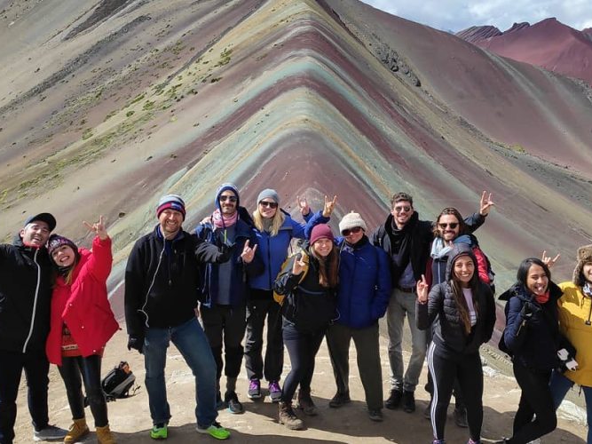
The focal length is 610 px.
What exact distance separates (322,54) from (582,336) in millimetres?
13533

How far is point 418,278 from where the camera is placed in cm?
479

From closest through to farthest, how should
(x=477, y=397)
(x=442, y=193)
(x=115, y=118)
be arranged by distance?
(x=477, y=397), (x=442, y=193), (x=115, y=118)

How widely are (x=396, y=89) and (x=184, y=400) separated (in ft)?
57.9

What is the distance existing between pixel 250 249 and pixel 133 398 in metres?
1.82

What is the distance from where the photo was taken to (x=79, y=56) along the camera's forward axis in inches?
1238

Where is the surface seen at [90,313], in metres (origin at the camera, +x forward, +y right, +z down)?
(4.12, -1.35, 0.60)

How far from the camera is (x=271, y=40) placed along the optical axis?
18446mm

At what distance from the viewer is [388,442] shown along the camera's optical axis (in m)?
4.55

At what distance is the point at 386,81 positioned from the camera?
20.9m

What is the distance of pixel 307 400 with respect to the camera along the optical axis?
4903mm

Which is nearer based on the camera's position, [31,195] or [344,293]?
[344,293]

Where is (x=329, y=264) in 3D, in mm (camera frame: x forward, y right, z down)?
(4524, 251, 312)

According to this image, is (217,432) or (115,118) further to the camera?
(115,118)

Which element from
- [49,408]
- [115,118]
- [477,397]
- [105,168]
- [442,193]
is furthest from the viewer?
[115,118]

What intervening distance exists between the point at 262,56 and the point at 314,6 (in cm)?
572

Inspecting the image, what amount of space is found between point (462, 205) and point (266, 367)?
9226 mm

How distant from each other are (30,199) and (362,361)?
45.6ft

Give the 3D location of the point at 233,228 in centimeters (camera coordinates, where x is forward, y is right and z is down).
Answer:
(471, -47, 5)

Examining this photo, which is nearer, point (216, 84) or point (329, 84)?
point (329, 84)

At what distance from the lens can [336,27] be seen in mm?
22637

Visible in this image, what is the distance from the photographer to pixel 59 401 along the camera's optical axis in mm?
5854

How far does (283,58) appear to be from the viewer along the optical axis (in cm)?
1615
